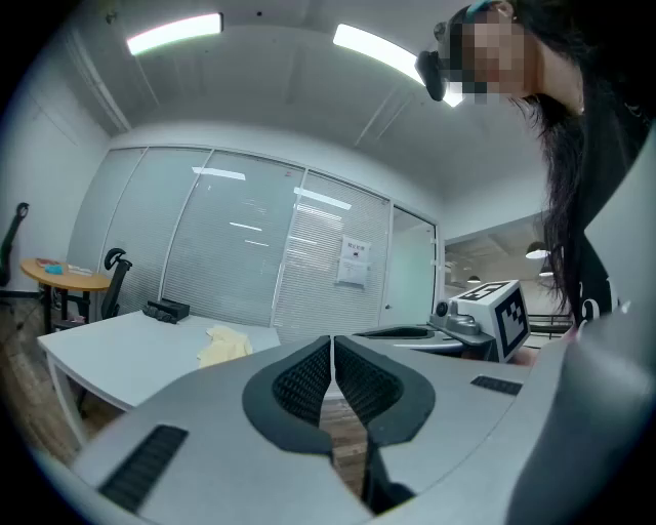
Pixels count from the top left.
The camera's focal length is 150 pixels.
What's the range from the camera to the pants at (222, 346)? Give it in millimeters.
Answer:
The camera is 592 mm from the pants at (222, 346).
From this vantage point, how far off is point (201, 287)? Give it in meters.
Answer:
1.117 m or so.
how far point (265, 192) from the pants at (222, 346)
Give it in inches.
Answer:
Looks like 53.1 in.
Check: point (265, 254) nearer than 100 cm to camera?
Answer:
no
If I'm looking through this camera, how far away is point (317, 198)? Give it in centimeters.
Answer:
I'd estimate 153.8 cm.
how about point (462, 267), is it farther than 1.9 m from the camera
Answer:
yes
